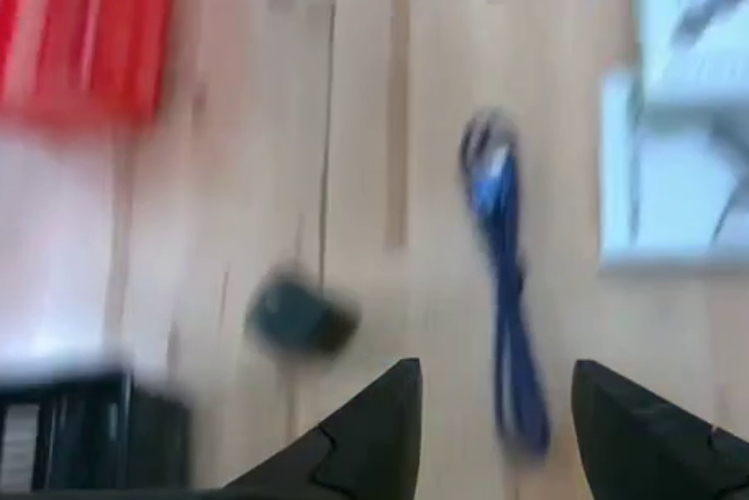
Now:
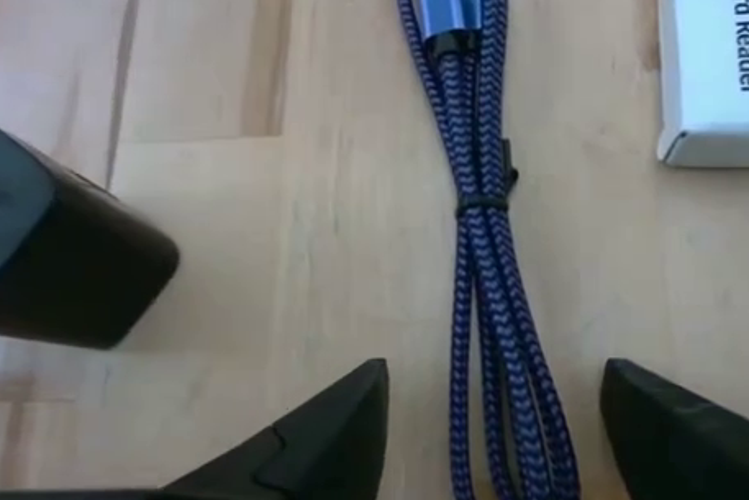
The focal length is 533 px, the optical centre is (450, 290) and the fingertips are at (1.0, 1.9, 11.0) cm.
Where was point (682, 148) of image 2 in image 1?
[605, 264]
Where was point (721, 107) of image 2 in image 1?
[622, 243]
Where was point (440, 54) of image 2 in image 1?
[485, 224]
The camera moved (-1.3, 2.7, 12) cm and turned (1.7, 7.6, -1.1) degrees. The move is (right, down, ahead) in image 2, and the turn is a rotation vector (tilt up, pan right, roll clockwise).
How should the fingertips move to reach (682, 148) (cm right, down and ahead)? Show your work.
In image 1: (605, 264)
Lens distortion: small
Corrected for the turn = (605, 264) rotated by (-1.7, -7.6, 1.1) degrees = (531, 283)
Shift in x = 531 - 682 = -151 px
Pixels from centre = 531 - 450 = 81 px
Depth = (focal length * move right - pixels from centre * move ahead) / shift = (533 * (-1.3) - 81 * 12) / (-151) = (-692.9 - 972) / (-151) = -1664.9 / (-151) = 11.0 cm
Right of the camera = (x - centre x) * depth / focal length = (682 - 450) * 11.0 / 533 = 4.8 cm
Down from the camera = (y - centre y) * depth / focal length = (148 - 290) * 11.0 / 533 = -2.9 cm
Offset = (right, down, depth) - fingertips = (4.8, -2.9, 11.0) - (1.0, 1.9, 11.0) = (3.8, -4.8, 0.0) cm
Between the fingers? no
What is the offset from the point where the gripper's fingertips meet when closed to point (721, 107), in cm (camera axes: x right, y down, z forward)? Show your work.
In image 1: (622, 243)
Lens distortion: small
Corrected for the turn = (622, 243) rotated by (-1.7, -7.6, 1.1) degrees = (547, 263)
Shift in x = 547 - 721 = -174 px
Pixels from centre = 547 - 450 = 97 px
Depth = (focal length * move right - pixels from centre * move ahead) / shift = (533 * (-1.3) - 97 * 12) / (-174) = (-692.9 - 1164) / (-174) = -1856.9 / (-174) = 10.7 cm
Right of the camera = (x - centre x) * depth / focal length = (721 - 450) * 10.7 / 533 = 5.4 cm
Down from the camera = (y - centre y) * depth / focal length = (107 - 290) * 10.7 / 533 = -3.7 cm
Offset = (right, down, depth) - fingertips = (5.4, -3.7, 10.7) - (1.0, 1.9, 11.0) = (4.4, -5.6, -0.3) cm
Between the fingers? no
